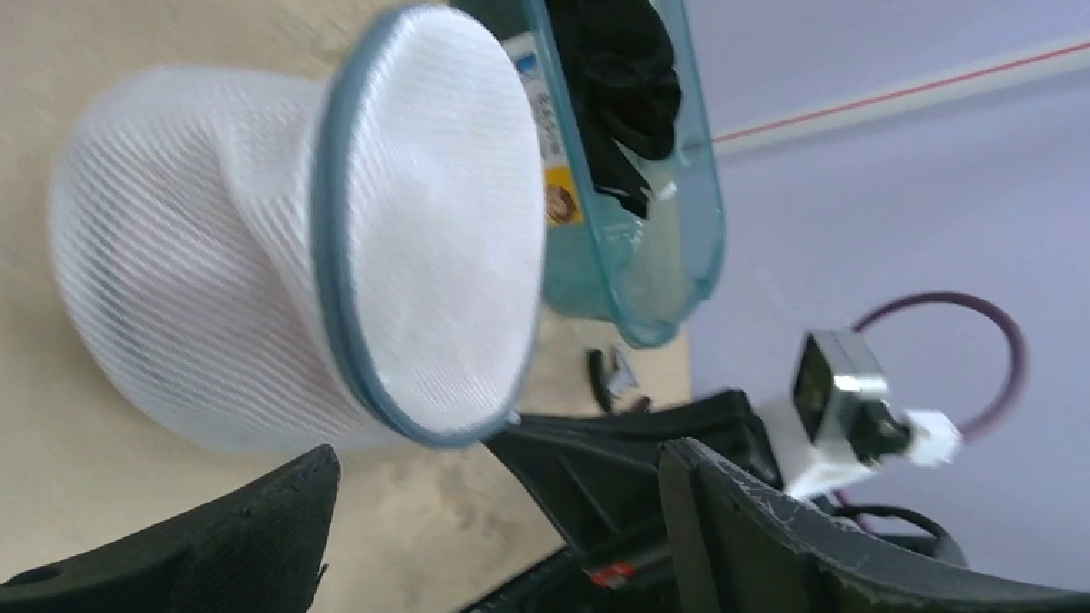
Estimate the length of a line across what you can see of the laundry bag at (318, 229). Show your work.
Physical size ≈ 18.1 cm
Edges: (52, 239), (542, 222)
Size in pixels = √((542 - 52)² + (239 - 222)²) = 490 px
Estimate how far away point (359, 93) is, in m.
0.168
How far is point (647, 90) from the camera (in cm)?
52.1
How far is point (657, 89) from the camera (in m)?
0.536
